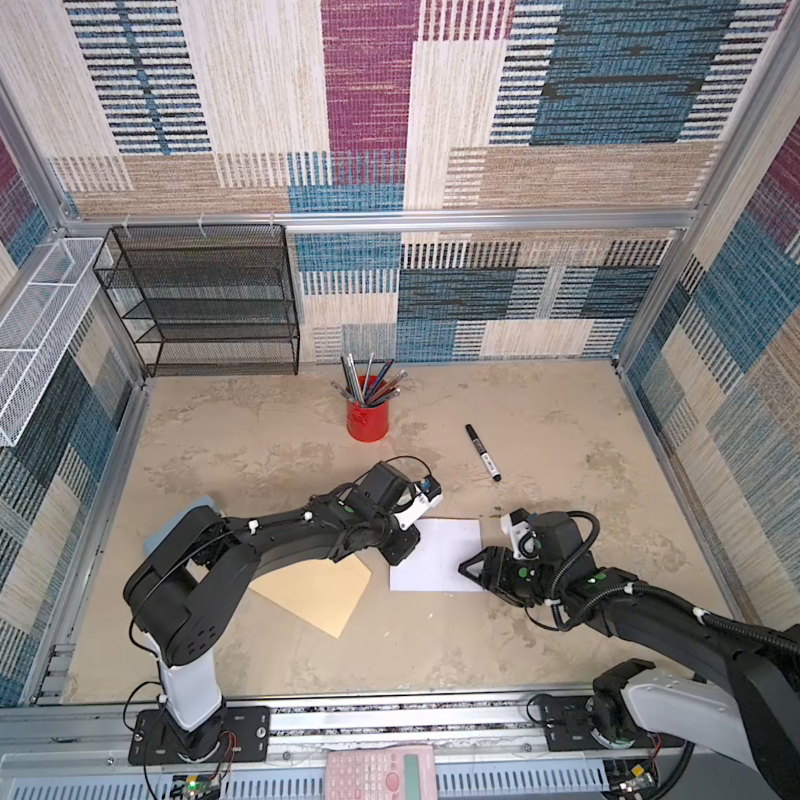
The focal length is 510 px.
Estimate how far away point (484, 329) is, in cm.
120.2
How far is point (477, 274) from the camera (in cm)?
108.7
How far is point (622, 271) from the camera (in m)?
1.08
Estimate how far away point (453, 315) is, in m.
1.16
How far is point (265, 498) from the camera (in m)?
0.99
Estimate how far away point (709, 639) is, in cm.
49.9
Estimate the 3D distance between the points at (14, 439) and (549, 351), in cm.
111.1
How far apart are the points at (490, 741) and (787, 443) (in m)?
0.65
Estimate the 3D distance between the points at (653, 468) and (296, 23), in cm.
102.1
